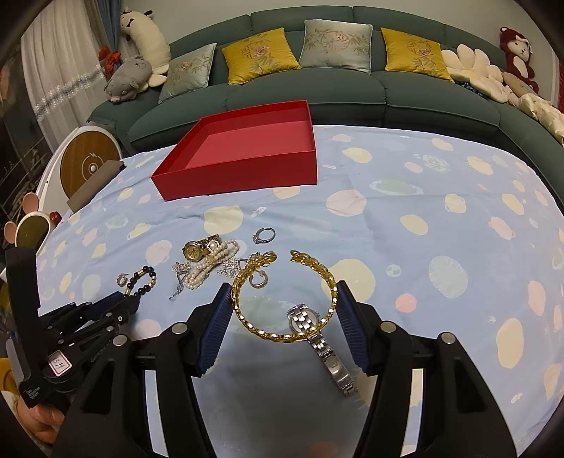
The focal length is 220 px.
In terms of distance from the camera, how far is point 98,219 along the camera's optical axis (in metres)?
0.324

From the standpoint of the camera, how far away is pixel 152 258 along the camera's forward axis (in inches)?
9.17

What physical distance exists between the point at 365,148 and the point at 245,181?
0.202 meters

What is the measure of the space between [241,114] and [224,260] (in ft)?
1.150

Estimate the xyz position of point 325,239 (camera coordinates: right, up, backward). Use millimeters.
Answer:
(44, -11, -215)

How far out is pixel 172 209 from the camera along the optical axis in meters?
0.291

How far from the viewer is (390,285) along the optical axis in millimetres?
169

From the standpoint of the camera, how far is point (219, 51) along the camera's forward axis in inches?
41.14

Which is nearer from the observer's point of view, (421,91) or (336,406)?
(336,406)

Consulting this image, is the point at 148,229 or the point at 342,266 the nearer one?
the point at 342,266

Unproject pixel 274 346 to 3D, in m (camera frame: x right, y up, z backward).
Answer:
(-0.006, -0.093, -0.152)

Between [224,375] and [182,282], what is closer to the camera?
[224,375]

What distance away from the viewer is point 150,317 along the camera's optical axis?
180mm

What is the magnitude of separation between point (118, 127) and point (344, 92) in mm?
1283

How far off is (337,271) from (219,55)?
5.057 ft

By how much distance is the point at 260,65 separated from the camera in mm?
954

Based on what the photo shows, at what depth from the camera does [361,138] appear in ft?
1.129

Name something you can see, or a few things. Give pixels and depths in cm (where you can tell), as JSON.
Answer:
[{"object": "small hoop earring", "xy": [258, 280]}, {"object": "gold chain bracelet", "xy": [282, 299]}, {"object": "silver watch", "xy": [317, 341], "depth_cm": 14.8}, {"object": "dark bead bracelet", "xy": [142, 280]}, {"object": "silver ring", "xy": [265, 234]}]
